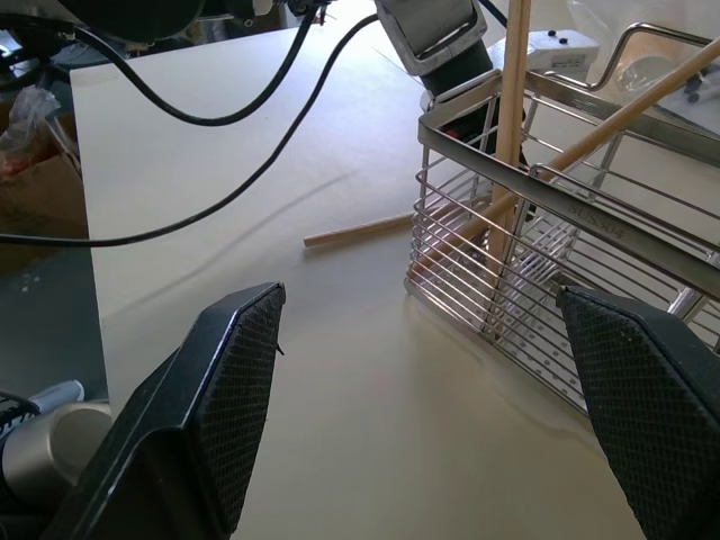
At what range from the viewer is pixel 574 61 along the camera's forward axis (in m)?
0.340

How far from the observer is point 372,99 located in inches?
20.51

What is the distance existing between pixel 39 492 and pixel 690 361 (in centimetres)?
42.7

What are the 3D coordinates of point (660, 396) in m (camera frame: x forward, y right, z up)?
(0.064, 0.045, -0.019)

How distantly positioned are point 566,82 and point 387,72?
0.381 metres

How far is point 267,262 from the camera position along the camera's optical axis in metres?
0.350

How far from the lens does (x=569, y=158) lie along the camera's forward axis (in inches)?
8.84

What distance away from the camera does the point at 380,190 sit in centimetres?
40.9

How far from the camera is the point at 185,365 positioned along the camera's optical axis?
0.064 meters

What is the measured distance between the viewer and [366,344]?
297mm

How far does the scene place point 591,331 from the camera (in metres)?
0.085

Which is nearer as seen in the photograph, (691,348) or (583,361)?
(691,348)

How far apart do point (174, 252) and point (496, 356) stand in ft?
0.848

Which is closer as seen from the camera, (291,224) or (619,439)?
(619,439)

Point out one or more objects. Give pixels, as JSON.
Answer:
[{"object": "basket", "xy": [563, 225]}]

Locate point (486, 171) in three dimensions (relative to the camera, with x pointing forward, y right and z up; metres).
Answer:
(0.193, 0.057, 0.043)

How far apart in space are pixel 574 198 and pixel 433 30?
164 millimetres

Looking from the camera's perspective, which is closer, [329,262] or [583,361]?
[583,361]
